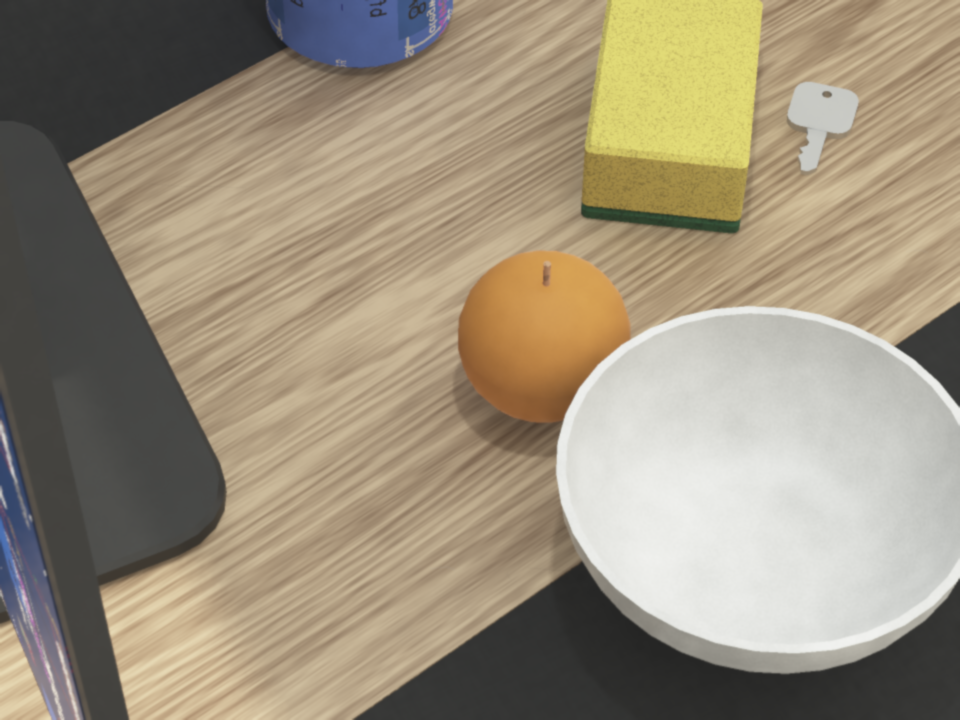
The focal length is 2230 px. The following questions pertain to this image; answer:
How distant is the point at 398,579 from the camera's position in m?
0.745

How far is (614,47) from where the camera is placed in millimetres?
854

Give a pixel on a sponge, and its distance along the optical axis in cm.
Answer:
(672, 113), 83.2 cm

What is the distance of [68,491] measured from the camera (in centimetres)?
42.0

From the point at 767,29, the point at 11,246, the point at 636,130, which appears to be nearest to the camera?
the point at 11,246

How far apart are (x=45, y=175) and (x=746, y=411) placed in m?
0.283

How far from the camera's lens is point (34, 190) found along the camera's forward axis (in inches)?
33.21

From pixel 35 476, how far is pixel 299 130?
48.0 cm

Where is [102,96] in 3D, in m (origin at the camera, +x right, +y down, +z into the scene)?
(-0.151, -0.106, 0.891)

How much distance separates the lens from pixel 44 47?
909mm

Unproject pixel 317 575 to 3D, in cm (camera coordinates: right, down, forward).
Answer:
(-5.4, 7.2, 74.6)

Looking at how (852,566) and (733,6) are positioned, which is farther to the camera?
(733,6)

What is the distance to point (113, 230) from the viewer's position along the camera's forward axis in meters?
0.844

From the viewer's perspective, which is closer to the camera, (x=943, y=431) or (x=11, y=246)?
(x=11, y=246)

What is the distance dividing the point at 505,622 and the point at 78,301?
0.202 meters

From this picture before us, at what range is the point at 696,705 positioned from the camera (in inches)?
28.19

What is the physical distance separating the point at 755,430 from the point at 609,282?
7.2 centimetres

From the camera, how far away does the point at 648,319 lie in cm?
81.8
